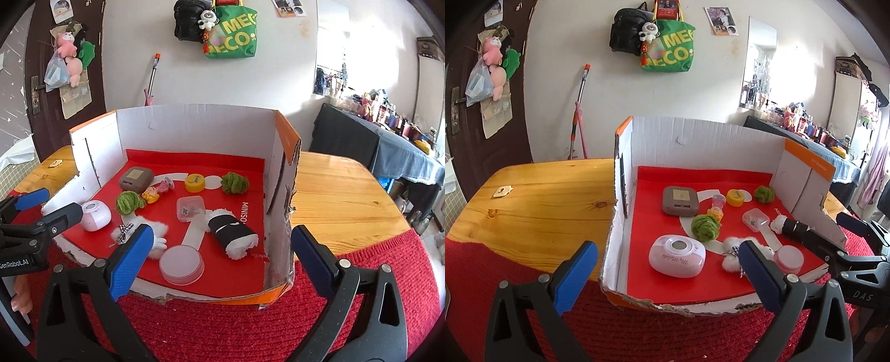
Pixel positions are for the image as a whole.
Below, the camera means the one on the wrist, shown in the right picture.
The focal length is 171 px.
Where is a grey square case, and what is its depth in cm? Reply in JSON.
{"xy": [680, 201], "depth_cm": 21.9}
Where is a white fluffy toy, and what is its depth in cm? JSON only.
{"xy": [734, 250], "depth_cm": 15.9}
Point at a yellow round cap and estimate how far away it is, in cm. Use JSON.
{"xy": [734, 197], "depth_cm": 24.9}
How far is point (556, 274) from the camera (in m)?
0.064
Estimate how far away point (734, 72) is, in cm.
98.3
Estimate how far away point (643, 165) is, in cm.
25.8
